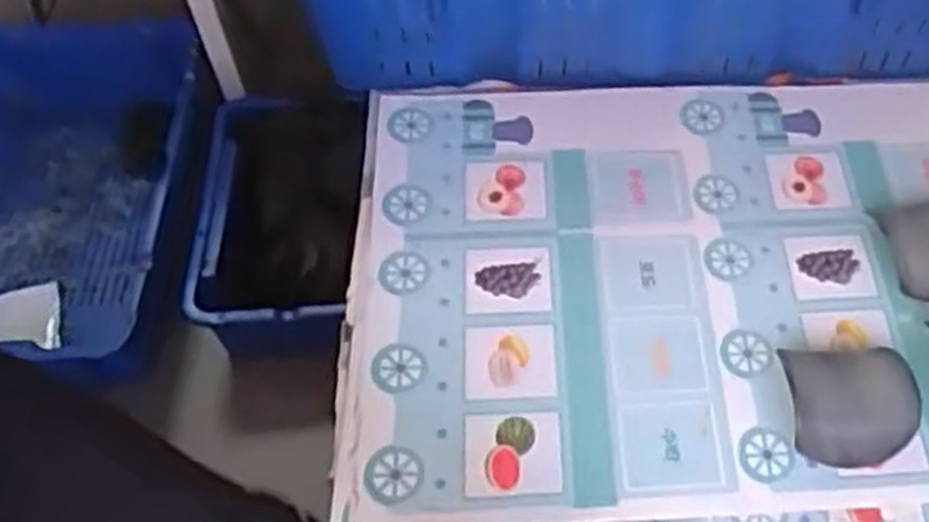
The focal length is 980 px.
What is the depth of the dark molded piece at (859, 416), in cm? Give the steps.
Edge pixels: (792, 406), (921, 406)
Physical span ≈ 9.1 cm
Span in the image = 921 - 792 = 129 px
Depth = focal length · physical span / span in the image = 980 · 9.1 / 129 = 69.1 cm
